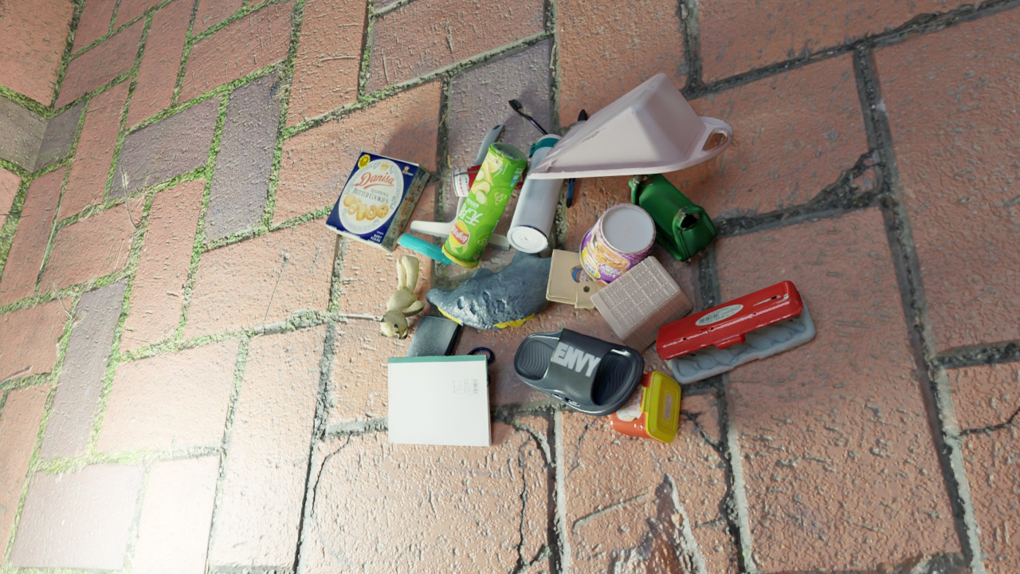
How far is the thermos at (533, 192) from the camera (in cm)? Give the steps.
Edge pixels: (558, 135), (524, 252)
True size across the view ≈ 20.6 cm
Apparent size = √((558 − 524)² + (252 − 135)²) = 122 px
Focal length ≈ 730 px
Depth = focal length × true size ÷ apparent size = 730 × 20.6 ÷ 122 = 123.3 cm
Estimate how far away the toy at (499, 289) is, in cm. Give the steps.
Edge pixels: (432, 304), (556, 255)
True size across the view ≈ 22.3 cm
Apparent size = √((556 − 432)² + (304 − 255)²) = 133 px
Depth = focal length × true size ÷ apparent size = 730 × 22.3 ÷ 133 = 122.4 cm
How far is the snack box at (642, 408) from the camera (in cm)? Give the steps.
Edge pixels: (609, 415), (679, 415)
True size across the view ≈ 9.9 cm
Apparent size = 679 − 609 = 70 px
Depth = focal length × true size ÷ apparent size = 730 × 9.9 ÷ 70 = 103.2 cm
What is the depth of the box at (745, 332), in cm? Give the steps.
Edge pixels: (662, 359), (805, 307)
True size across the view ≈ 21.0 cm
Apparent size = √((805 − 662)² + (359 − 307)²) = 152 px
Depth = focal length × true size ÷ apparent size = 730 × 21.0 ÷ 152 = 100.9 cm
